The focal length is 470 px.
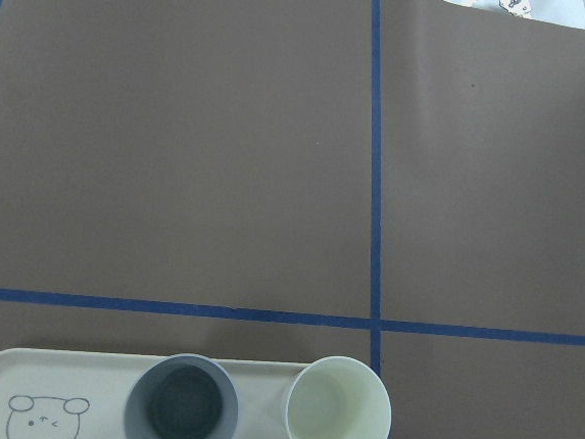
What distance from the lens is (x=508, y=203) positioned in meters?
0.511

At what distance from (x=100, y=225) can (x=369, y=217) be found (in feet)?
0.833

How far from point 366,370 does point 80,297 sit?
9.67 inches

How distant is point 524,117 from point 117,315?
0.486m

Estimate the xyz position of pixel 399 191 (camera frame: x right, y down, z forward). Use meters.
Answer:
(0.111, -0.029, 0.492)

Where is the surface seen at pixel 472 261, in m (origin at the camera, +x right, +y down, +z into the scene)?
(0.183, 0.043, 0.482)

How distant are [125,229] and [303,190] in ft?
0.564

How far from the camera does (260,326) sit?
0.426 m

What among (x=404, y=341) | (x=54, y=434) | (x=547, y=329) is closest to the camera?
(x=54, y=434)

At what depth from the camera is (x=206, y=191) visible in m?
0.455

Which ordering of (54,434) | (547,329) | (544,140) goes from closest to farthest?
(54,434), (547,329), (544,140)

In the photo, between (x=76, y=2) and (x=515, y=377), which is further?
(x=76, y=2)

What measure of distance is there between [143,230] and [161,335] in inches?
3.77

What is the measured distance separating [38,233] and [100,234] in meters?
0.051

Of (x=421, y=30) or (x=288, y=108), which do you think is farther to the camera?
(x=421, y=30)

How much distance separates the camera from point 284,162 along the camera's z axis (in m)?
0.478

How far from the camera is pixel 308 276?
1.468 ft

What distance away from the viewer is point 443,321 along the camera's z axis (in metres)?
0.458

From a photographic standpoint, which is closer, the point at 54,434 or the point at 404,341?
the point at 54,434

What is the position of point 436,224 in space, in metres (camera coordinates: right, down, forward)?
(0.148, 0.005, 0.488)

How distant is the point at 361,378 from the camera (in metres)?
0.365

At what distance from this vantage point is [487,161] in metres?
0.522

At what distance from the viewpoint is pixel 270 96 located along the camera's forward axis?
49.9 cm
